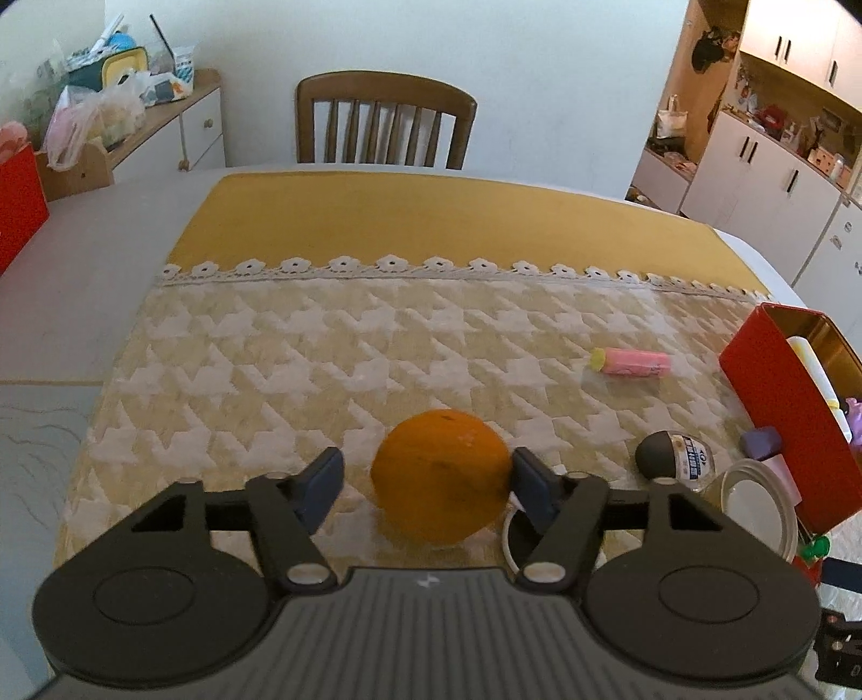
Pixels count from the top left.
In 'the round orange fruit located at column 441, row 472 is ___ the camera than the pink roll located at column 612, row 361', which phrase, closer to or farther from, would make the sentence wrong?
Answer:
farther from
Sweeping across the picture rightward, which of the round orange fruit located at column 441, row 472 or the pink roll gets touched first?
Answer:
the round orange fruit
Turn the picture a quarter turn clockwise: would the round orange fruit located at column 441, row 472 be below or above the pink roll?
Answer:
above
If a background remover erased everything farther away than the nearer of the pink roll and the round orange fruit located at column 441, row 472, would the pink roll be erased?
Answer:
yes
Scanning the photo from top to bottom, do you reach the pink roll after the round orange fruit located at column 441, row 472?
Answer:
no
